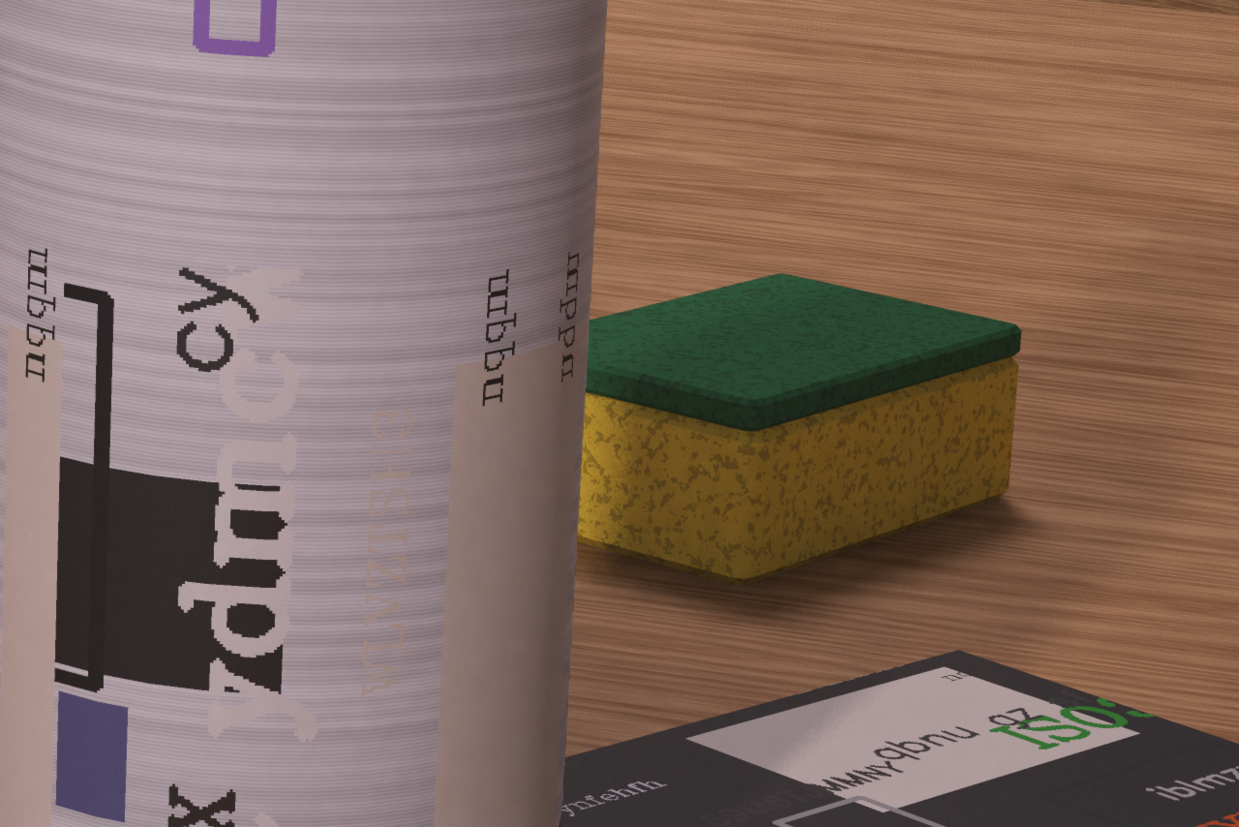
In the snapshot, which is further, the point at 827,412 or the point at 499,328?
the point at 827,412

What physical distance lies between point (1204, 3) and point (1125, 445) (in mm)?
2659

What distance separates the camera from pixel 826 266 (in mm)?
1051

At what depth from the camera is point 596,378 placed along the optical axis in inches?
31.36

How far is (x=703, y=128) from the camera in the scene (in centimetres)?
121.6

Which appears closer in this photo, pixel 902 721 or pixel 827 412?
pixel 902 721

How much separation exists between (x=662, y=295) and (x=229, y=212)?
1.719 ft

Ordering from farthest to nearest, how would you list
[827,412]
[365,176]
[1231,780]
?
[827,412]
[1231,780]
[365,176]

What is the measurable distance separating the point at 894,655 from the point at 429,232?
0.897ft

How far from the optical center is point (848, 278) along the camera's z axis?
1040mm

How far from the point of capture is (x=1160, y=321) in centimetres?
101.5

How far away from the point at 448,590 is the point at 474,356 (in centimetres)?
2.8

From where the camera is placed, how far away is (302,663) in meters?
0.504

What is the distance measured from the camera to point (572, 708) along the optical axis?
2.343 ft

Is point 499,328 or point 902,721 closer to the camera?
point 499,328

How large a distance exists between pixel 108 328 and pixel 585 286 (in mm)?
61

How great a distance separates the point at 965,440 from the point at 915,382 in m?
0.025

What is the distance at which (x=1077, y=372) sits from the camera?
0.961m

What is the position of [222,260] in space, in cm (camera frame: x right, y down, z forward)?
(-4.5, -1.7, 49.1)

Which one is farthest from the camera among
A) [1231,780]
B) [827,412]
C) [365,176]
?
[827,412]

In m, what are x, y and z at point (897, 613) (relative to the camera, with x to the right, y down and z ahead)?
(0.050, 0.036, 0.776)

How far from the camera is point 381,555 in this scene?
0.503 meters

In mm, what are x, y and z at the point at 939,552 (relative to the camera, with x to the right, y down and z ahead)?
(61, 26, 816)
